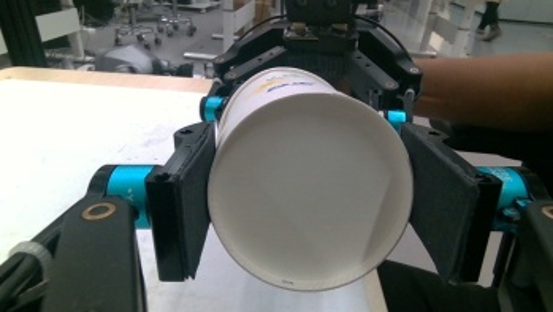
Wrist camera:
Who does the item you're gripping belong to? I can't tell from the photo.
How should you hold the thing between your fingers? Gently, so it doesn't get crushed.
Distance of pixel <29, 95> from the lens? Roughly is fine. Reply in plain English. 481 millimeters, roughly.
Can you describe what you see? A white paper cup is held sideways between two black gripper fingers with blue joints, with a white-topped table, a person's arm and a room with wheeled chairs behind it.
